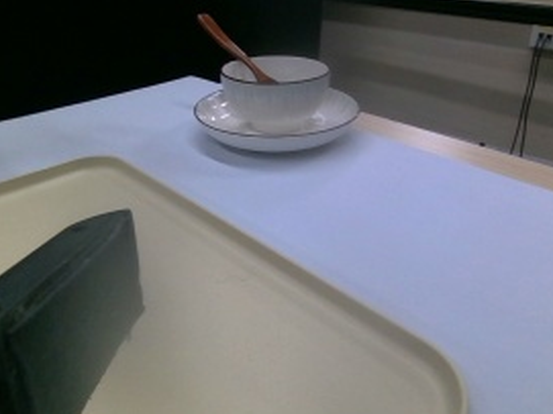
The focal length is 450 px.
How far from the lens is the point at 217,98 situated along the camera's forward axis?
524 millimetres

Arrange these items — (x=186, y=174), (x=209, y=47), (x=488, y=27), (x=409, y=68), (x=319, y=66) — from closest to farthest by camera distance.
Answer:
(x=186, y=174) → (x=319, y=66) → (x=209, y=47) → (x=488, y=27) → (x=409, y=68)

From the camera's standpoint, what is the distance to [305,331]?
247mm

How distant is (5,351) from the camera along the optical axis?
2.27 inches

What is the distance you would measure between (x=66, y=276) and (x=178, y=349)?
18.5cm

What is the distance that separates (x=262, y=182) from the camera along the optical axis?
1.326 ft

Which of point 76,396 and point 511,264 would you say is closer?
point 76,396

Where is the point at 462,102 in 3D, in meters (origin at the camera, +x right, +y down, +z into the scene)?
(0.646, -0.362, 1.481)

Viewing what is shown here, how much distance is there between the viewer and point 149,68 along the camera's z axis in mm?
974

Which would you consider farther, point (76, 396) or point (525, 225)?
point (525, 225)

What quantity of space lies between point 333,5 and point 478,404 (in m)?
1.66

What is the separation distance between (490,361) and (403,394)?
5.5 cm

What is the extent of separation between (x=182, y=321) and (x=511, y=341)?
184 mm

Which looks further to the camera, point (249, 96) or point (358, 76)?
point (358, 76)

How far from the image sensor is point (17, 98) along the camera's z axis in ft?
2.60

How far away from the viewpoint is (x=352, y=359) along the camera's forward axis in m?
0.23

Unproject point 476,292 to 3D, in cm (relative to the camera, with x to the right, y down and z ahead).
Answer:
(12.6, 5.4, 27.1)

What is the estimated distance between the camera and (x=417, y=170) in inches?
16.34

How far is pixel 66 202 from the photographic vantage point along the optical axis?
37.5 cm

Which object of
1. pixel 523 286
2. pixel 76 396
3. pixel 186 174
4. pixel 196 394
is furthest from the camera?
pixel 186 174

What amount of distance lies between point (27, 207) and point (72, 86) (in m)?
0.57

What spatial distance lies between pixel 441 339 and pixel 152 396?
0.15 meters

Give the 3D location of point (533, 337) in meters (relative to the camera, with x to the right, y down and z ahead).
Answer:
(0.144, 0.073, 0.238)
